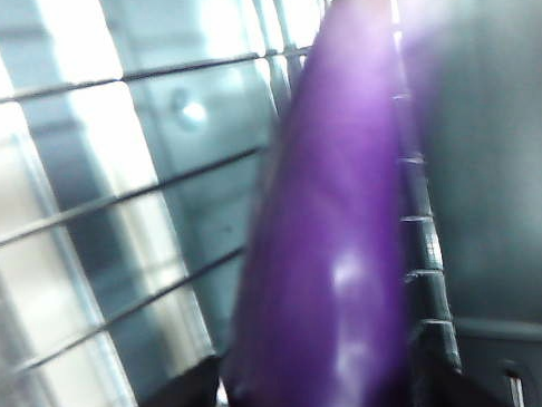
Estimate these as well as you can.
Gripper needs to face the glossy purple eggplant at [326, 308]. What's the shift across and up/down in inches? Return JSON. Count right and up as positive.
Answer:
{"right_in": 0.0, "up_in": 1.1}
